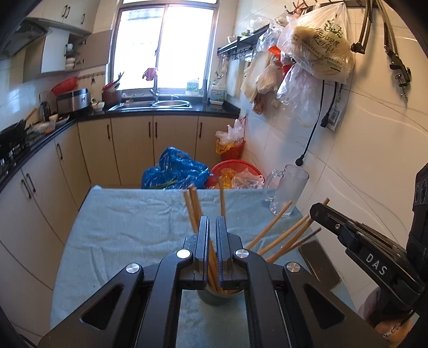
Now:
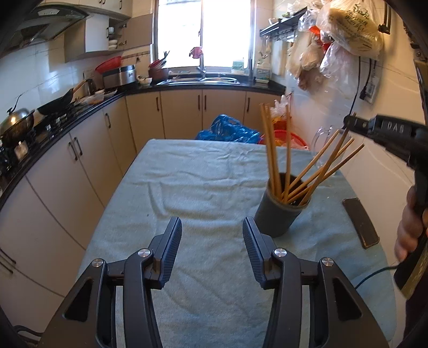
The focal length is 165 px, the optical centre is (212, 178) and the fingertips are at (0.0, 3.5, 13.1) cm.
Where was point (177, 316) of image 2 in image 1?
out of view
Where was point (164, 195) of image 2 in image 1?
[106, 264]
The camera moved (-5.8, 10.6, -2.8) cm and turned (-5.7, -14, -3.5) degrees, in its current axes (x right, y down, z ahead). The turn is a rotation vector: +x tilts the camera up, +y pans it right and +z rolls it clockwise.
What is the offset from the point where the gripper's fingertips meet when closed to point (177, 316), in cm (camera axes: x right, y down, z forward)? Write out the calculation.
In image 1: out of view, so can't triangulate
Depth ~ 17.5 cm
Right of the camera ~ -5.3 cm
Down from the camera ~ 20.4 cm
From the fingertips = (right, down, depth) - fingertips = (-5.3, 20.4, 17.5) - (0.0, 3.5, 13.1) = (-5.3, 16.9, 4.4) cm
Would the fingertips close on that exact spot? no
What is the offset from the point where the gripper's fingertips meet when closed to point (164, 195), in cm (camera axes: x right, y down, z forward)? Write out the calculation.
In image 1: (106, 264)
Lens distortion: too large to triangulate
Depth ~ 36.3 cm
Right of the camera ~ -11.0 cm
Down from the camera ~ 4.0 cm
From the fingertips = (right, down, depth) - fingertips = (-11.0, 4.0, 36.3) - (0.0, 3.5, 13.1) = (-11.0, 0.5, 23.2) cm
Would the fingertips close on that exact spot? no
